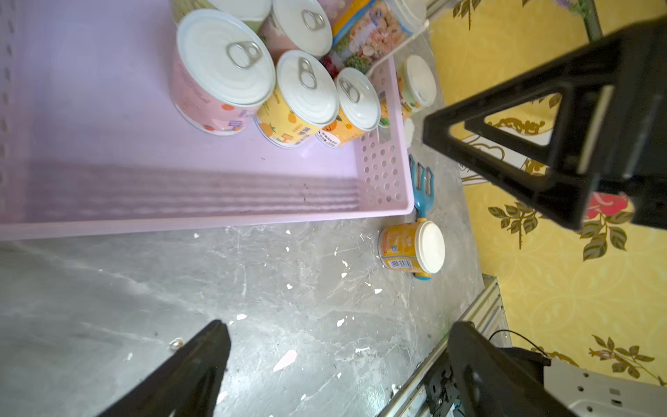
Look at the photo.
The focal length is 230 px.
The tall can at pixel (x=223, y=74) sits 19.3 cm from the gripper's fingertips.
Aligning the fingers with the white lid at pixel (x=302, y=19), as seen in the wrist camera, takes a vertical move of 13.9 cm up.
Along the gripper's pointing direction, the yellow can at pixel (x=411, y=245) lies ahead of the fingertips by 19.3 cm.
Counting only the direction the gripper points, the white lid at pixel (x=302, y=19) is ahead of the jaw tips by 24.3 cm.
